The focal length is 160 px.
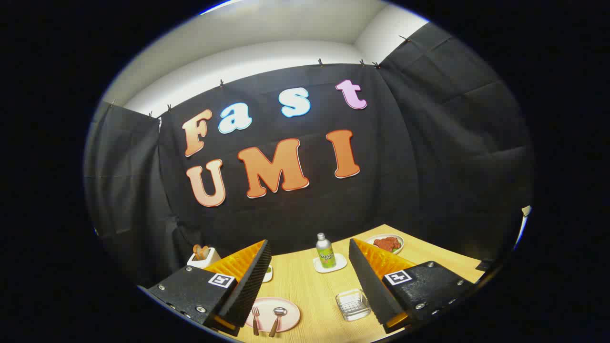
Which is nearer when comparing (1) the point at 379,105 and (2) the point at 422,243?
(2) the point at 422,243

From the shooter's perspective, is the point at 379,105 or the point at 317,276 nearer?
the point at 317,276

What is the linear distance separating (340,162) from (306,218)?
41.4cm

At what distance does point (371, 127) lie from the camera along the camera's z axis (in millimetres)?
859

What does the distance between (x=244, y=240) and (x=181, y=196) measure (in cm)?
56.0

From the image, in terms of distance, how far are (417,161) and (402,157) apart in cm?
11.7

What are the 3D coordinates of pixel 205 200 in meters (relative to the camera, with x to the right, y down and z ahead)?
(-0.658, 0.162, 0.826)

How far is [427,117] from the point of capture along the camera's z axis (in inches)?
25.31

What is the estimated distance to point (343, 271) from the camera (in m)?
0.492

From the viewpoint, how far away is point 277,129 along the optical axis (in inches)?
32.53

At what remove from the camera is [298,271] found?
56.4 cm

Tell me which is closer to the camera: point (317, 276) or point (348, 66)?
point (317, 276)

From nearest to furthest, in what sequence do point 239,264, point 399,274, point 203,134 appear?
1. point 399,274
2. point 239,264
3. point 203,134

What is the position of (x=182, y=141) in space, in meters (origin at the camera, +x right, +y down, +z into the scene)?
(-0.873, -0.292, 0.790)

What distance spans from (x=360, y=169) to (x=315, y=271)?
65.9 cm

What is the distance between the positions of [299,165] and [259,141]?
0.275 metres

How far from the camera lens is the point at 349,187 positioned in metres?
0.868

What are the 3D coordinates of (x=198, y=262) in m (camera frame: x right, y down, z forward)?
(-0.448, 0.396, 0.420)

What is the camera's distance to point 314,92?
826 mm

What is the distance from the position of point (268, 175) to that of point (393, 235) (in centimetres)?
73.4

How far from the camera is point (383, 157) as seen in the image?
0.871m

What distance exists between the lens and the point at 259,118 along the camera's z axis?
2.678 feet

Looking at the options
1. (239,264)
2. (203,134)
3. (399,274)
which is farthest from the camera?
(203,134)
